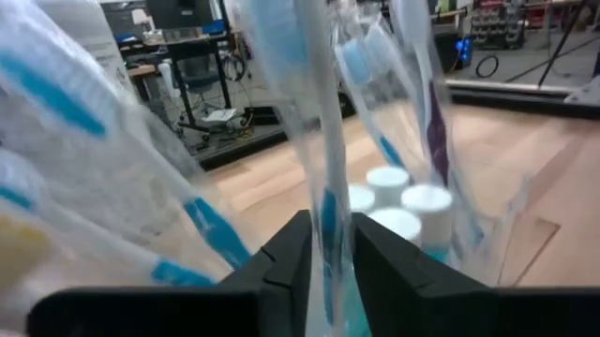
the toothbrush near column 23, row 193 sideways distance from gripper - Left: 7.1 cm.
